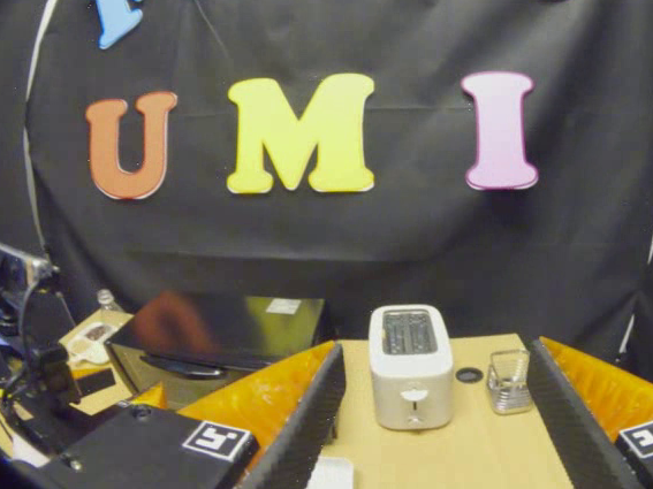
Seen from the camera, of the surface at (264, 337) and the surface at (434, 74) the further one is the surface at (434, 74).
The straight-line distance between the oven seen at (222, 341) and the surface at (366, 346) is 35.7 centimetres.
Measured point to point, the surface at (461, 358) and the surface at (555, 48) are 82.5 centimetres apart.
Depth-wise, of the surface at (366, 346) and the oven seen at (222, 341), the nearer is the oven seen at (222, 341).
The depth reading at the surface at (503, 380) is 52.4 centimetres.
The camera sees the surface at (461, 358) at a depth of 70.2 centimetres.
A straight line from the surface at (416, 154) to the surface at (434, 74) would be 21.9 centimetres long.
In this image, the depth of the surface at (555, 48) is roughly 61.1 centimetres.
